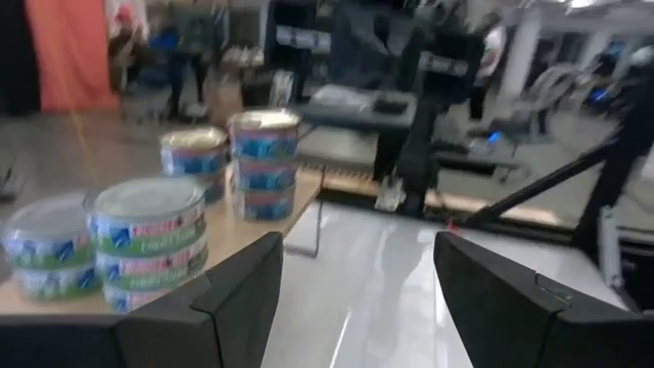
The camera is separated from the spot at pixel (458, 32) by 28 cm.
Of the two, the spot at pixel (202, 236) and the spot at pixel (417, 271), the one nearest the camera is the spot at pixel (202, 236).
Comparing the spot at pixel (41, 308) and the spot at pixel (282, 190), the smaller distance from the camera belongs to the spot at pixel (41, 308).
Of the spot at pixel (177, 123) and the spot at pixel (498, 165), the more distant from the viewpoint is the spot at pixel (177, 123).
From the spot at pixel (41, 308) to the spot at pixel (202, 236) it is 14 cm.
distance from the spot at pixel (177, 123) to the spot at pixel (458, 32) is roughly 440 cm
